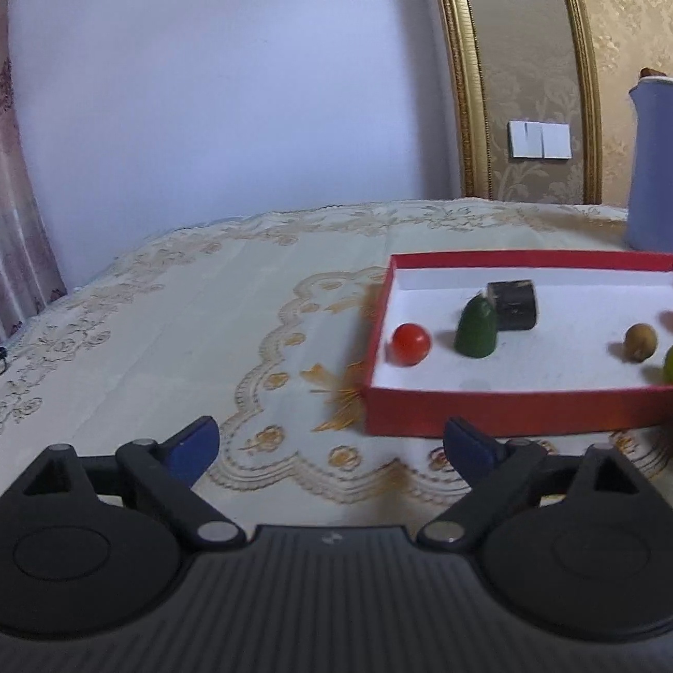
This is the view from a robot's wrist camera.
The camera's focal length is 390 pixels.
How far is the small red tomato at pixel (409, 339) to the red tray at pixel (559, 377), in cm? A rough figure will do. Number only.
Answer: 10
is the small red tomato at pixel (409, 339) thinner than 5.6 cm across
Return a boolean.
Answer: true
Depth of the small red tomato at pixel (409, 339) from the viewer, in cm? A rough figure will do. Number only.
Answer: 24
